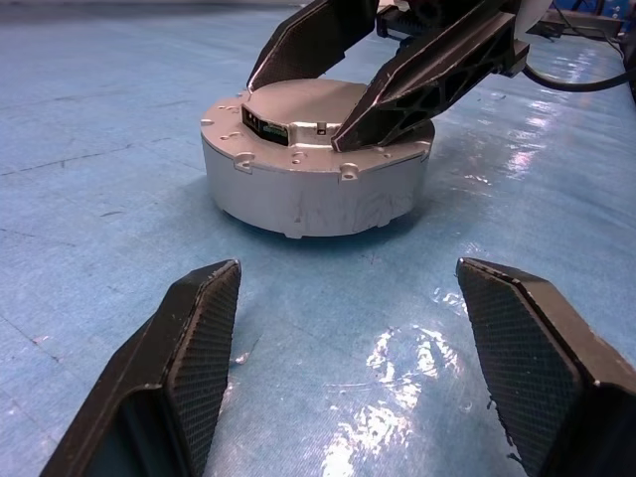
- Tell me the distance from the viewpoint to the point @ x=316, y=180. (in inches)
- approximately 4.8 in
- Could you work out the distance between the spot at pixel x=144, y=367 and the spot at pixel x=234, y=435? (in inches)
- approximately 1.4 in
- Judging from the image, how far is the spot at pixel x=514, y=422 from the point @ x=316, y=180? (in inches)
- approximately 3.2 in
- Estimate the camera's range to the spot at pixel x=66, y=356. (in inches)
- approximately 3.8 in
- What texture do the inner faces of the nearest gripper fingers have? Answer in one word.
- Ridged
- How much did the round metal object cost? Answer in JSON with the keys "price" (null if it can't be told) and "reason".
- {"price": null, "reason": "The photo doesn't show what the object cost."}
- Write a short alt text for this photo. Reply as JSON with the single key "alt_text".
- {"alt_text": "A dark robot gripper holding a round silver metal device over a blue surface, with another pair of gripper fingers in the foreground."}
